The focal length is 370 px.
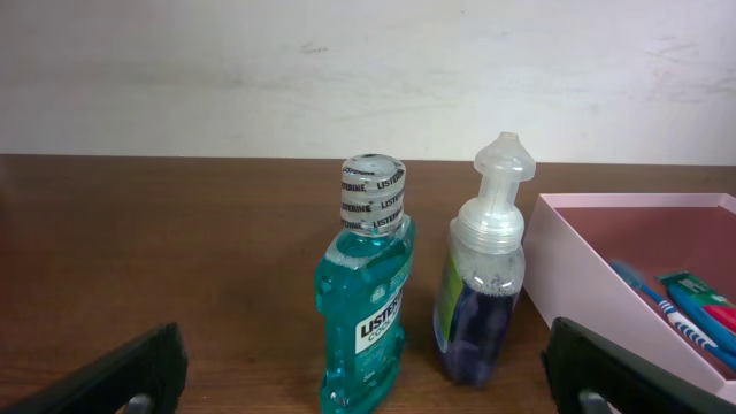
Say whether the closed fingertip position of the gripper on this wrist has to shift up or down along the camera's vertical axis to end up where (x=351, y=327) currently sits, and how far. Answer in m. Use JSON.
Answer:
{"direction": "down", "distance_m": 0.027}

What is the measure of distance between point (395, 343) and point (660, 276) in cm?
31.8

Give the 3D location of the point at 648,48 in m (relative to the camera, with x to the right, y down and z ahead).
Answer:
(0.429, -0.244, 0.568)

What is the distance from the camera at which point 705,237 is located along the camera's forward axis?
369 millimetres

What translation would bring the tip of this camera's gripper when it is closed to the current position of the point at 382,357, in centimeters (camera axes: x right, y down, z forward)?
(0.9, 5.9, 13.5)

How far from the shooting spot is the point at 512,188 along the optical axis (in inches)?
8.66

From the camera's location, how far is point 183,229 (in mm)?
431

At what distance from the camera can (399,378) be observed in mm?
277

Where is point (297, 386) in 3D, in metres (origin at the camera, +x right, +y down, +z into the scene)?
(-0.051, 0.128, 0.266)

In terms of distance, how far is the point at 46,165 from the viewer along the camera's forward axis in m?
0.56

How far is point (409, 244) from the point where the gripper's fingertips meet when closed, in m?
0.11

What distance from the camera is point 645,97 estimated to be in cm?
60.5

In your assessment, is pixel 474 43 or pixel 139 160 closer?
pixel 474 43

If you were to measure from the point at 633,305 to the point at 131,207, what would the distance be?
1.725 ft

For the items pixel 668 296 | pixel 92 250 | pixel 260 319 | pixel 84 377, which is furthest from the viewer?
pixel 92 250

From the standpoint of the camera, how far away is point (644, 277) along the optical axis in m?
0.38

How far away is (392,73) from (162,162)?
0.39 meters

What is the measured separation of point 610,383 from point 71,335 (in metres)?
0.37

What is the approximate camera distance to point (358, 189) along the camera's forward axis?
173mm

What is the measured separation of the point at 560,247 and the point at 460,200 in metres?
0.22

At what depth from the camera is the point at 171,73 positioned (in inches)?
21.65

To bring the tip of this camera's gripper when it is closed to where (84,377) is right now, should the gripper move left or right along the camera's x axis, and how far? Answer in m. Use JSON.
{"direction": "left", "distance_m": 0.049}

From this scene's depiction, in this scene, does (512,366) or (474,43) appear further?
(474,43)

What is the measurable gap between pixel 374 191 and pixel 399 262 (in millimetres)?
46

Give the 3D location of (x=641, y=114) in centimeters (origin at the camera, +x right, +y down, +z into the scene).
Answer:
(45.6, -15.6, 61.9)

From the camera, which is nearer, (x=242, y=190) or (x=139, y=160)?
(x=242, y=190)

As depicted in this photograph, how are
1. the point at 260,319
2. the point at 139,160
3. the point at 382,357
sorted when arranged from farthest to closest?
the point at 139,160, the point at 260,319, the point at 382,357
